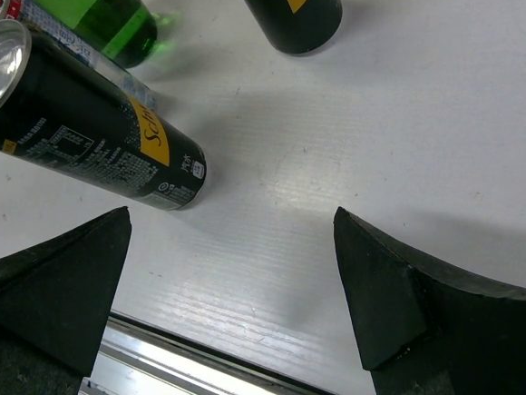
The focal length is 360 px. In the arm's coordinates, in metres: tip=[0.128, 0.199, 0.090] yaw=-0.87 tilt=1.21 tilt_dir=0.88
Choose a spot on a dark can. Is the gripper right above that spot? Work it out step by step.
Dark can: pixel (23, 99)
Where the gripper would land: (295, 241)
Gap right in the picture ≈ -0.065 m
Gap up in the picture ≈ 0.043 m
Picture right, in the arm's axes = (cos(yaw), sin(yaw)) = (cos(-0.87), sin(-0.87)) = (0.645, -0.764)
Picture up, in the arm's axes = (-sin(yaw), cos(yaw)) = (0.764, 0.645)
Move = gap right × picture right + gap up × picture up = -0.065 × (0.645, -0.764) + 0.043 × (0.764, 0.645) = (-0.009, 0.077) m
Target = tip + move = (0.128, 0.199) + (-0.009, 0.077) = (0.119, 0.276) m
Length of the move = √((-0.009)² + 0.077²) = 0.078 m
Lined up (within 0.02 m)? 0.078 ≥ 0.02, so no
